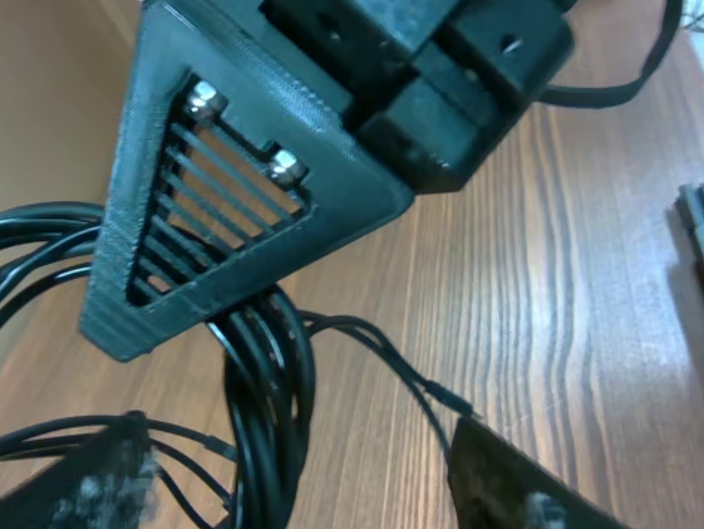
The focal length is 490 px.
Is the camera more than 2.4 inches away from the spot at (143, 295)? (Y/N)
Y

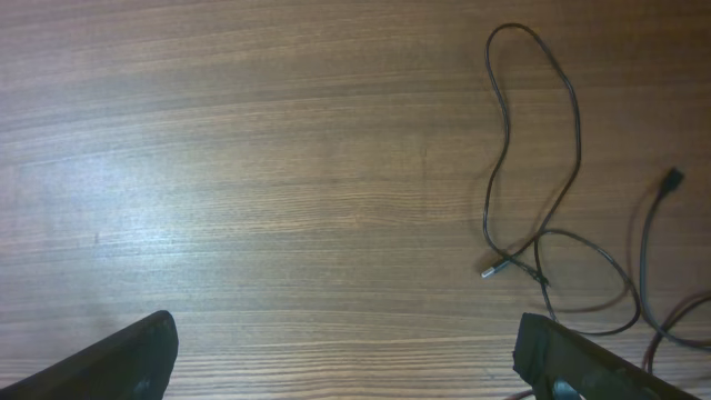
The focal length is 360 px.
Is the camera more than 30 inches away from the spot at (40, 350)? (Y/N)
N

